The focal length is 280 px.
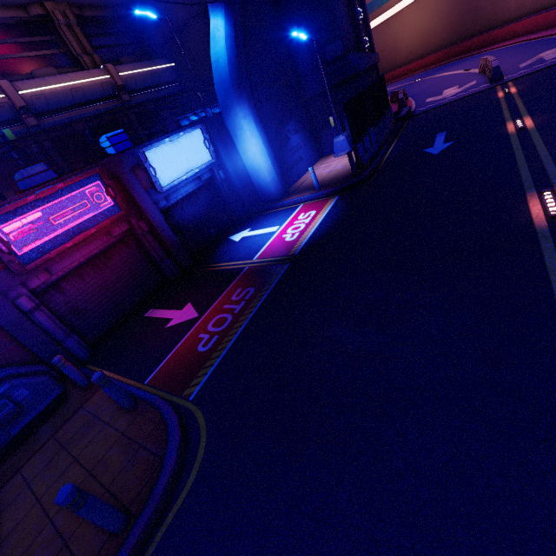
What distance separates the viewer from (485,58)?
1930 centimetres

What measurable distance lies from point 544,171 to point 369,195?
4.67m

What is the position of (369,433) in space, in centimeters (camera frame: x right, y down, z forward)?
(122, 206, 369)

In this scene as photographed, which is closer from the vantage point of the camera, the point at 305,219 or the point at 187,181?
the point at 305,219

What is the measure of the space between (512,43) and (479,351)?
3497 cm

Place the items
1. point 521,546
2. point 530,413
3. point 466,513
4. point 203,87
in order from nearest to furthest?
point 521,546 → point 466,513 → point 530,413 → point 203,87

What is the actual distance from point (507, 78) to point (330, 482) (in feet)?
71.6

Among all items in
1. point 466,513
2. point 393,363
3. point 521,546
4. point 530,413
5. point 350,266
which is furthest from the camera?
point 350,266

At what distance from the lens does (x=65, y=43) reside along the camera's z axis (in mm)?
13867

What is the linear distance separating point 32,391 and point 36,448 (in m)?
1.29

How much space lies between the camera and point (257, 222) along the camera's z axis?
13266 mm

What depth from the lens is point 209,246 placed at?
13.4 meters

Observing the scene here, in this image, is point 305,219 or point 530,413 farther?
point 305,219

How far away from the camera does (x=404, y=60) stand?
1617 inches

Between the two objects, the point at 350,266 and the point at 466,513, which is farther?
the point at 350,266

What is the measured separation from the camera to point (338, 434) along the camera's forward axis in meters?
3.84

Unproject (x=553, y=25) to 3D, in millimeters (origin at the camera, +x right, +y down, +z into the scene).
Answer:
(21999, -20128, 22172)

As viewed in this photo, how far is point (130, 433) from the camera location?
5.23 m

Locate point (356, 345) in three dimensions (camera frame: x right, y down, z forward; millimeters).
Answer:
(1401, 1200, 4953)

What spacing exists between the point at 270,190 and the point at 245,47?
6418 mm

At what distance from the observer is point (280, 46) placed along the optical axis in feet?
49.3

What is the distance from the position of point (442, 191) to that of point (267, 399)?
7.67 meters

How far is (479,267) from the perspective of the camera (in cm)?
525
